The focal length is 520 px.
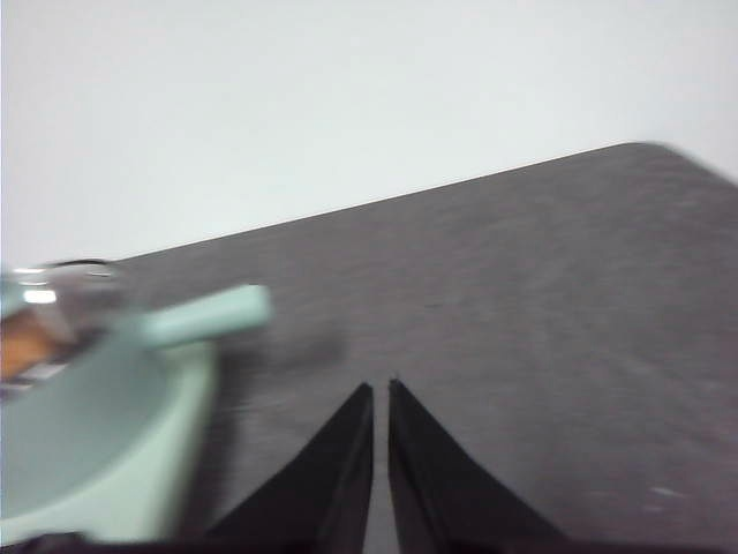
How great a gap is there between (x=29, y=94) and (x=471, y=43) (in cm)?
56.0

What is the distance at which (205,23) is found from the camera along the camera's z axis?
63.0cm

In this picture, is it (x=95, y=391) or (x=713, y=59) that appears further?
(x=713, y=59)

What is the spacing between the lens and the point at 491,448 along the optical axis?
0.36 metres

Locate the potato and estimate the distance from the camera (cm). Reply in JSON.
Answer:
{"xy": [17, 347], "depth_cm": 32.7}

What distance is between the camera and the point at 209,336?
362 millimetres

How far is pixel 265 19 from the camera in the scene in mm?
633

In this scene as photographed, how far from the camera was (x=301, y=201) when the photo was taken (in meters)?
0.75

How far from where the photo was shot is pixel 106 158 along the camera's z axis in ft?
2.30

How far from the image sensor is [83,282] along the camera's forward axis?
366 mm

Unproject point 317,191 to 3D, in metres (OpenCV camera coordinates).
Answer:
(-0.088, -0.122, 0.750)

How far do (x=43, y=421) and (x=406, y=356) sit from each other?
270 mm

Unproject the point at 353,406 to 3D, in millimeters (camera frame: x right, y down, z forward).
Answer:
(-5, 27, 107)

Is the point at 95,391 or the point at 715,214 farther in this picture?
the point at 715,214

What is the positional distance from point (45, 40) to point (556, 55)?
635 mm

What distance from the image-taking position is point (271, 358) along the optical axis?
19.40 inches

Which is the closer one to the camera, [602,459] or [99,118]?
[602,459]

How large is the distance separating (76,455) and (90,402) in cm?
3.4
